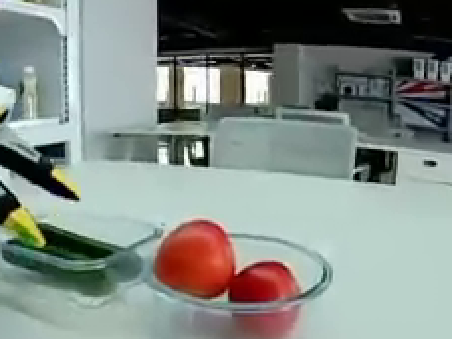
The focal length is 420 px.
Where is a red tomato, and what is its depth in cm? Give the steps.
Location: (195, 254)
Edges: (160, 242), (232, 271)
Size in the image = sqrt((232 - 160)^2 + (271 - 242)^2) = 78 px
Actual size: about 6.7 cm
Distance from the camera = focal length * actual size / size in the image = 420 * 6.7 / 78 = 36.1 cm
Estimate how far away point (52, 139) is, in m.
1.281
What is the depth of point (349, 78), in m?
6.591
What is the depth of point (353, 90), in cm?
663.7
